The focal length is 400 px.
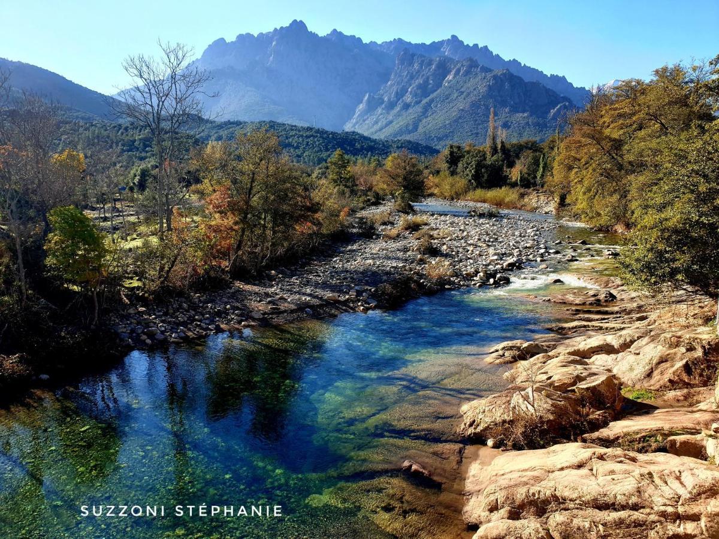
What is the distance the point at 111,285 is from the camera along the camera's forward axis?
13906 millimetres

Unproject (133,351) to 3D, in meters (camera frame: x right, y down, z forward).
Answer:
(-6.90, 2.51, 12.17)

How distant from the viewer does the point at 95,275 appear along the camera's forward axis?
1237cm

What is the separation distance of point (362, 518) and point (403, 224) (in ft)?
102

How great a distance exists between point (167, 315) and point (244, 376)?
525cm

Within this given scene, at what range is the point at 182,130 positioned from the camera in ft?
75.0

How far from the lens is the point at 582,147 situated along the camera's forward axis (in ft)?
111

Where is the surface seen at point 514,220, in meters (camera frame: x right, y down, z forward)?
(15.96, -5.09, 41.12)

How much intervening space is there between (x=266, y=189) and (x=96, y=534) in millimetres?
15477

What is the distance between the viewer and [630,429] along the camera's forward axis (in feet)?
21.0

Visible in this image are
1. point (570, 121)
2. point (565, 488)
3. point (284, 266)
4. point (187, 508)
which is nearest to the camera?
point (565, 488)

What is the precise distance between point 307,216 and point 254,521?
17380mm

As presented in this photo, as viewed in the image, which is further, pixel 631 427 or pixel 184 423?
pixel 184 423

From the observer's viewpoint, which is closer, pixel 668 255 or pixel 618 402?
pixel 618 402

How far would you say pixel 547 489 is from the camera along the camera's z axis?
5.18 meters

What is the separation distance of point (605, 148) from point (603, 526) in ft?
111

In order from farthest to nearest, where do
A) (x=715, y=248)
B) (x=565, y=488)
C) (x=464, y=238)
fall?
(x=464, y=238)
(x=715, y=248)
(x=565, y=488)

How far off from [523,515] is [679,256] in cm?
794

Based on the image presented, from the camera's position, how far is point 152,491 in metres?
6.62

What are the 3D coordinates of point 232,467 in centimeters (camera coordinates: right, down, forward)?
(-229, 356, 718)

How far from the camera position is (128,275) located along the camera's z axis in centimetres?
1544

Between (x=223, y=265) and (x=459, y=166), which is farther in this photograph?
(x=459, y=166)

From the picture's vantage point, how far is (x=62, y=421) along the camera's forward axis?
28.2 ft
